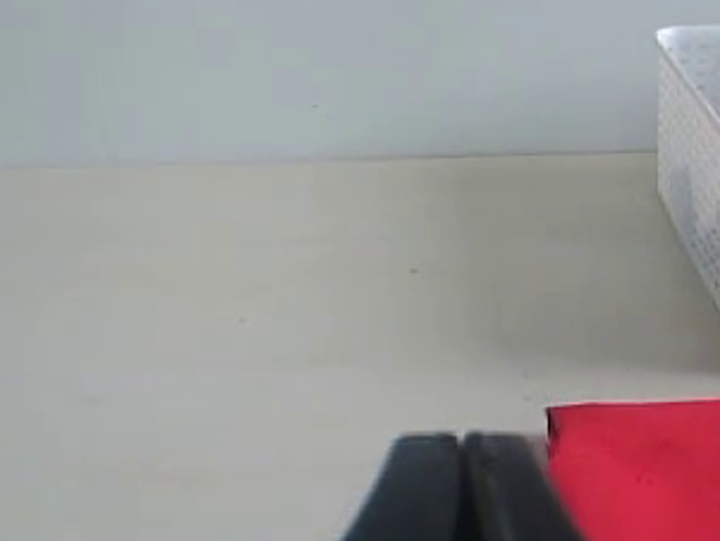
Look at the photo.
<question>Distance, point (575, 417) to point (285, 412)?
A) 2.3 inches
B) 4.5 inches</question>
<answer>B)</answer>
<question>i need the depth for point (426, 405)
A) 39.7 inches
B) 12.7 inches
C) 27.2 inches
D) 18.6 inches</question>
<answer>D)</answer>
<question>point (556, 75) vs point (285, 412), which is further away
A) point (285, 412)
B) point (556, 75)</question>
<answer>B)</answer>
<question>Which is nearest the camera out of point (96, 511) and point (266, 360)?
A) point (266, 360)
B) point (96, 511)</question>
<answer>B)</answer>
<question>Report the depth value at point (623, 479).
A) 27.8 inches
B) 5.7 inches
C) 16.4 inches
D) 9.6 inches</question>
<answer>C)</answer>
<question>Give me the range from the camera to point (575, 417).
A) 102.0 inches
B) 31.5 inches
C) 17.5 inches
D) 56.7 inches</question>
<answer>C)</answer>
